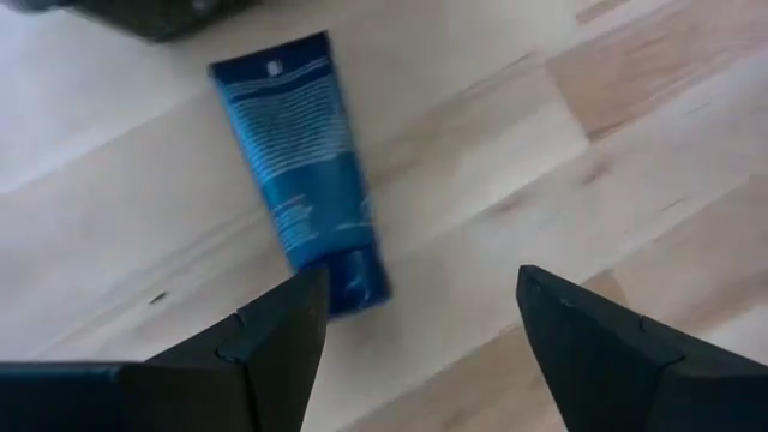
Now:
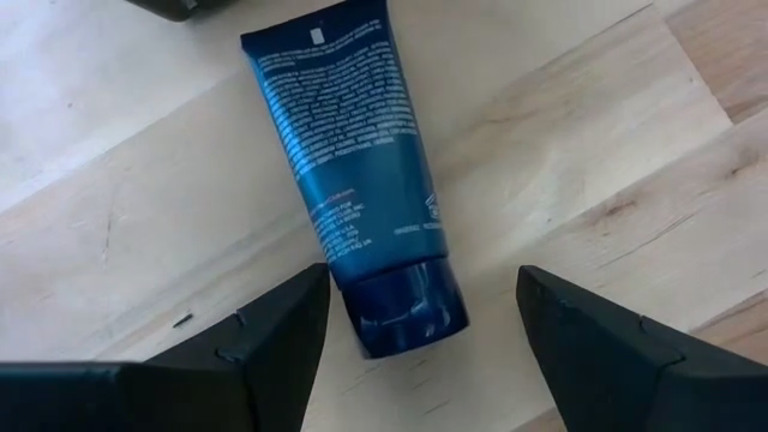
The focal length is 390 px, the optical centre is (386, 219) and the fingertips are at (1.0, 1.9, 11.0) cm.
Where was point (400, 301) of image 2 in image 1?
[341, 277]
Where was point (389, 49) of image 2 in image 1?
[331, 84]
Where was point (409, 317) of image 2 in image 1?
[345, 291]
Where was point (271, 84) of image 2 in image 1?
[237, 108]
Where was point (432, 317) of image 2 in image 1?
[363, 291]
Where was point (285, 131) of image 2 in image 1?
[248, 147]
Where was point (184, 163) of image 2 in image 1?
[157, 166]
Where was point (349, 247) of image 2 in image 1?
[301, 239]
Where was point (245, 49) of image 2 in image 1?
[214, 77]
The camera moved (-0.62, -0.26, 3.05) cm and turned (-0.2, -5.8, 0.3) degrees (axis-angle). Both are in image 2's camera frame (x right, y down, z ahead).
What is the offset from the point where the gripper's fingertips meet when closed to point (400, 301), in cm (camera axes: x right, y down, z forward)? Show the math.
Match in image 1: (341, 277)
Lens distortion: small
Without the rotation = (341, 277) rotated by (0.2, 5.8, -0.3) degrees = (381, 275)
Shift in y = 275 - 301 = -26 px
Pixels from centre = 275 - 219 = 56 px
Depth = (focal length * move down - pixels from centre * move ahead) / shift = (390 * (-0.26) - 56 * 3.05) / (-26) = (-101.4 - 170.8) / (-26) = -272.2 / (-26) = 10.5 cm
Right of the camera = (x - centre x) * depth / focal length = (400 - 386) * 10.5 / 390 = 0.4 cm
Down from the camera = (y - centre y) * depth / focal length = (301 - 219) * 10.5 / 390 = 2.2 cm
Offset = (right, down, depth) - fingertips = (0.4, 2.2, 10.5) - (1.0, 1.9, 11.0) = (-0.6, 0.3, -0.5) cm
Between the fingers? yes
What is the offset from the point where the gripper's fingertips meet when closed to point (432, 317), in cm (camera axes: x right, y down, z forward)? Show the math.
Match in image 1: (363, 291)
Lens distortion: small
Without the rotation = (363, 291) rotated by (0.2, 5.8, -0.3) degrees = (403, 290)
Shift in x = 403 - 432 = -29 px
Pixels from centre = 403 - 386 = 17 px
Depth = (focal length * move right - pixels from centre * move ahead) / shift = (390 * (-0.62) - 17 * 3.05) / (-29) = (-241.8 - 51.85) / (-29) = -293.65 / (-29) = 10.1 cm
Right of the camera = (x - centre x) * depth / focal length = (432 - 386) * 10.1 / 390 = 1.2 cm
Down from the camera = (y - centre y) * depth / focal length = (317 - 219) * 10.1 / 390 = 2.5 cm
Offset = (right, down, depth) - fingertips = (1.2, 2.5, 10.1) - (1.0, 1.9, 11.0) = (0.2, 0.6, -0.9) cm
Between the fingers? yes
